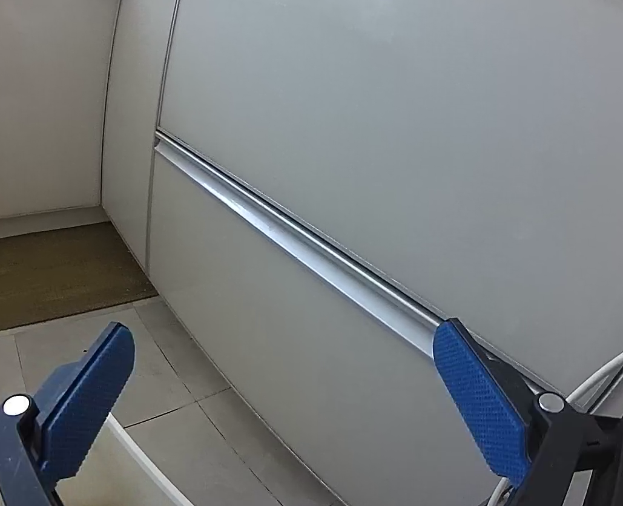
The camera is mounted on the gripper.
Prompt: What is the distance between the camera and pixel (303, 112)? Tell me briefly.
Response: Estimated at 360mm.

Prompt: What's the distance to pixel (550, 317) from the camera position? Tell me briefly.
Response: 229mm.

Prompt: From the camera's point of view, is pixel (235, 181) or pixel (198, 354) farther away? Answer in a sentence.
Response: Pixel (198, 354) is the more distant one.

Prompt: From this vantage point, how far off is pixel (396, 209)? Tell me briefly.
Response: Close to 309mm.

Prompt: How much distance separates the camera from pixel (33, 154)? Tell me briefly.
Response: Close to 748mm.

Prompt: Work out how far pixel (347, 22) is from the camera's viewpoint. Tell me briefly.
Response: Roughly 298mm from the viewpoint.

